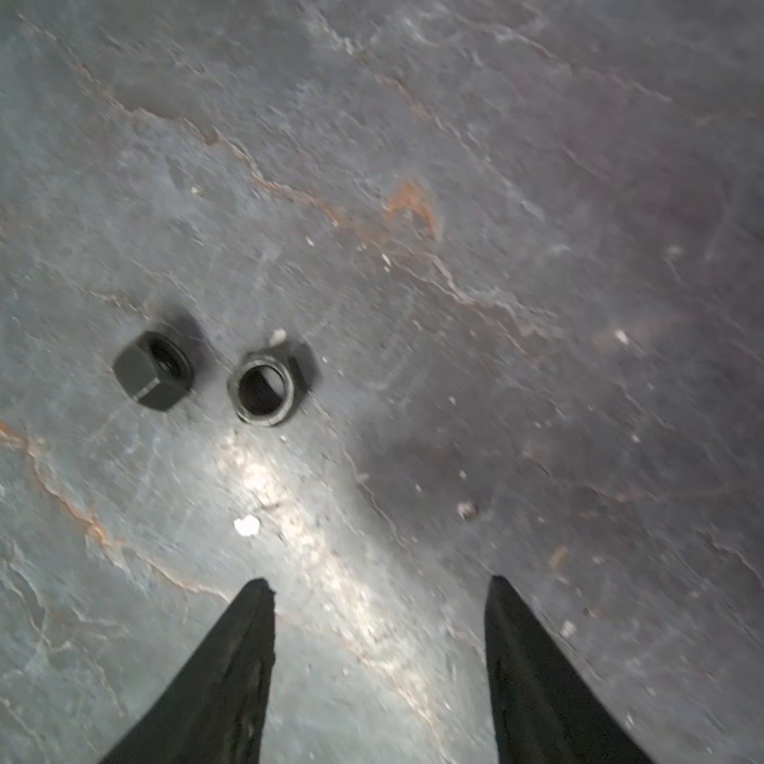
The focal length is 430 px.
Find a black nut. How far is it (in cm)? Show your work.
Position in the image: (153, 370)
Edges: (128, 394), (181, 349)
Apparent size = sqrt((181 - 128)**2 + (394 - 349)**2) = 70 px
Physical size ~ 2.1 cm
Distance from the camera = focal length * physical size / apparent size = 430 * 2.1 / 70 = 12.9 cm
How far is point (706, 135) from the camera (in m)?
0.125
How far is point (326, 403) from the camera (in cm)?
14.0
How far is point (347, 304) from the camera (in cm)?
13.8
